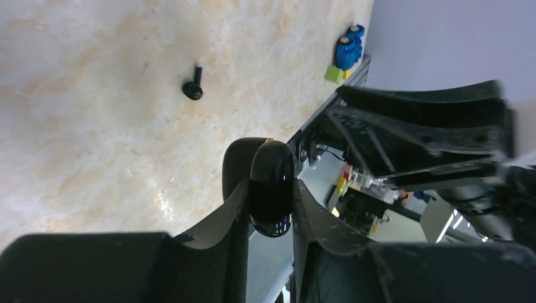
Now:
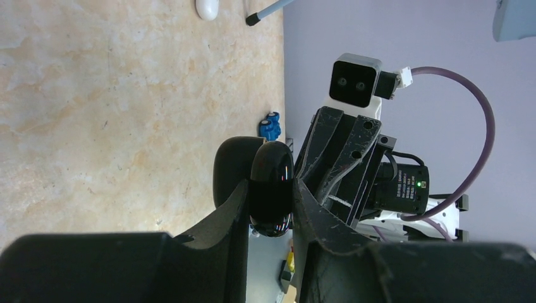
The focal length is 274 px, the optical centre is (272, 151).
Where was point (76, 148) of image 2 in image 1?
[110, 104]
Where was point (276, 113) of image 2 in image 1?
[360, 28]
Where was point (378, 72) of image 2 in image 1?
out of view
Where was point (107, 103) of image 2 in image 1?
[145, 36]
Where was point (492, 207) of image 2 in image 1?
out of view
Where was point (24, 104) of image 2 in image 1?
[25, 52]
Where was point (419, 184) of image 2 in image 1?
moved
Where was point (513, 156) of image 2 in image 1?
out of view
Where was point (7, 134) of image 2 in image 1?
[12, 99]
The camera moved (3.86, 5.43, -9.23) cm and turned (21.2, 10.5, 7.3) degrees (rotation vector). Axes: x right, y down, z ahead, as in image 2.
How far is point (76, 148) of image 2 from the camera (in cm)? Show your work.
Match in image 1: (110, 104)
Lens distortion: small
Without the rotation = (110, 104) rotated by (-21.2, -10.5, -7.3) degrees = (30, 236)
Disparity in y = 236 - 148 = 88 px
Pixels from centre = 236 - 151 = 85 px
Depth = (focal length · move down - pixels from centre · move ahead) / disparity = (274 · 5.43 - 85 · (-9.23)) / 88 = (1487.82 - (-784.55)) / 88 = 2272.37 / 88 = 25.8 cm
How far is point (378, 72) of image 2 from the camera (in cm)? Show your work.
Match in image 1: out of view, so can't triangulate
Depth ≈ 24.4 cm
